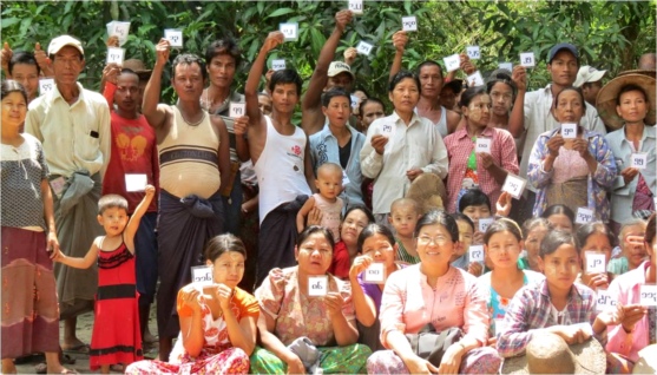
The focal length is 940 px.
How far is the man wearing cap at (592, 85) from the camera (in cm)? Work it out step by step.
Opposite edges: (604, 69), (591, 105)
Actual size ≈ 28.7 cm
Apparent size = √((604 − 591)² + (105 − 69)²) = 38 px
Depth = focal length × actual size / apparent size = 940 × 28.7 / 38 = 709.9 cm
